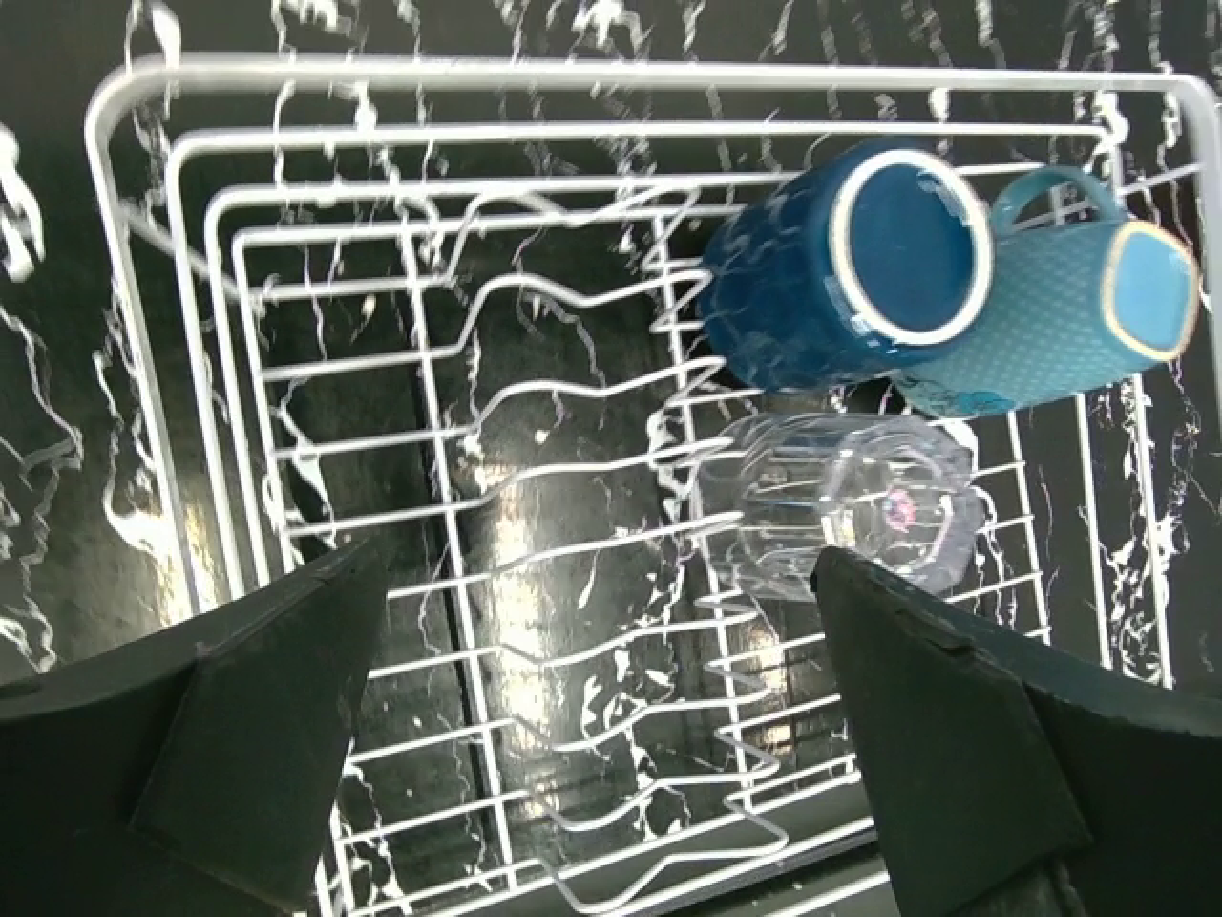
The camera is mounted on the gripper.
Q: Using pixel coordinates with the origin at the top-left corner, does the dark blue cup at (854,272) have a larger x value than the light teal cup at (1093,300)?
A: No
Q: If the robot exchanged the positions of the dark blue cup at (854,272) and the light teal cup at (1093,300), would the light teal cup at (1093,300) appear on the left or right of the dark blue cup at (854,272)?
A: Left
